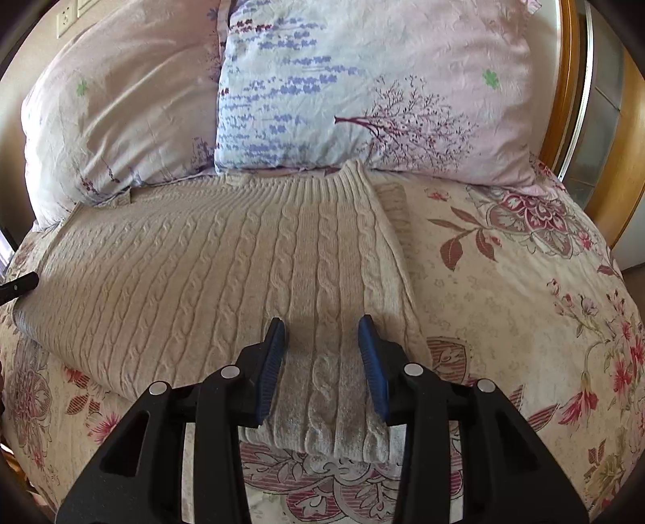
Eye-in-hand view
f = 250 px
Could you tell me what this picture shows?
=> Black gripper jaws reach towards a folded cable-knit item on a floral bedspread, with two patterned pillows behind it.
The sweater at column 181, row 262 — depth? Roughly is fine.
=> Close to 15 cm.
Along the viewing direction, how far away is point column 487, row 385? Roughly is fine.
=> It's roughly 6 cm from the lens.
hey which is further back, point column 461, row 337 or point column 118, row 248
=> It would be point column 118, row 248.
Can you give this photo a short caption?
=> Robot grippers over knitwear on a floral bed
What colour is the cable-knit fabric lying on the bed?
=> The cable-knit fabric is beige.
In terms of distance to the camera, which is greater: the spot at column 363, row 81 or point column 124, row 146?
=> Point column 124, row 146, by depth.
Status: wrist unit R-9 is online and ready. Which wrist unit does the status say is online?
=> Unit R-9
